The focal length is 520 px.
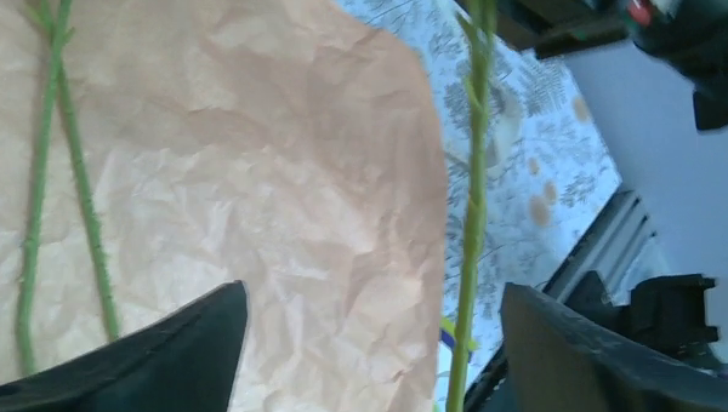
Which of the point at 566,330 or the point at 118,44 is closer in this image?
the point at 566,330

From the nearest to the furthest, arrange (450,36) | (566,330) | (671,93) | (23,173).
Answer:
(566,330), (23,173), (450,36), (671,93)

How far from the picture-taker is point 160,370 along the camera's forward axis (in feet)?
0.295

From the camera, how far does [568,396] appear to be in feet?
0.308

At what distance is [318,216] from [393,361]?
0.114 metres

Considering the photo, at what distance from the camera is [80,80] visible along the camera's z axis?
0.307 m

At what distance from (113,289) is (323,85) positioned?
0.717 ft

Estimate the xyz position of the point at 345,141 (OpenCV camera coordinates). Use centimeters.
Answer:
(-1.4, -5.0, 40.6)

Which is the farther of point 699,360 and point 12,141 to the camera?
point 699,360

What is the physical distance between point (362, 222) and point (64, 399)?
12.64 inches

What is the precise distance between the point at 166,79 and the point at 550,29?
248mm

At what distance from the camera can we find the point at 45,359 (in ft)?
0.850

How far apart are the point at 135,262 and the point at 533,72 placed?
533mm

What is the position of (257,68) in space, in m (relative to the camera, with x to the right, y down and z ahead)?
(-0.077, -0.100, 0.387)

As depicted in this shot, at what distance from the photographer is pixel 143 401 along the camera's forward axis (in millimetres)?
84

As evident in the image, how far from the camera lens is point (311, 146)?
38.5cm

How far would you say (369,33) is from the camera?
1.552 feet

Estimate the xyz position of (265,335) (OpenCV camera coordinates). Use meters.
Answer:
(-0.062, 0.081, 0.326)

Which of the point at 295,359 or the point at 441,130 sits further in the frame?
the point at 441,130

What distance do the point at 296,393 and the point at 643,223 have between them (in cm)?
62.2

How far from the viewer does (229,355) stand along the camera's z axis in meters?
0.130

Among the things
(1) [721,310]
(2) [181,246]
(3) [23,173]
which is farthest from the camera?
(1) [721,310]

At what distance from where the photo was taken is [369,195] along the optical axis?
399 mm
